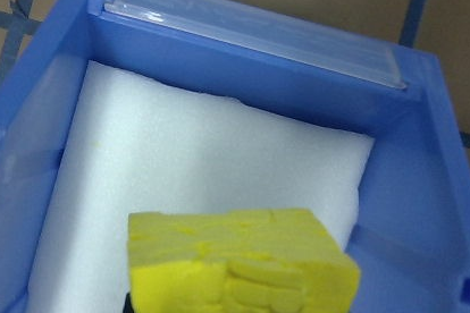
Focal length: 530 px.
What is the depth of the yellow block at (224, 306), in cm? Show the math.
Actual size ≈ 5.5 cm
Endpoints: (132, 306), (350, 306)
Size in pixels = 350 - 132 = 218 px
Depth = focal length × actual size / size in pixels = 530 × 5.5 / 218 = 13.4 cm
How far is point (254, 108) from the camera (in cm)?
29.9
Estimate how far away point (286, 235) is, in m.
0.152
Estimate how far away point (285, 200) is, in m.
0.298
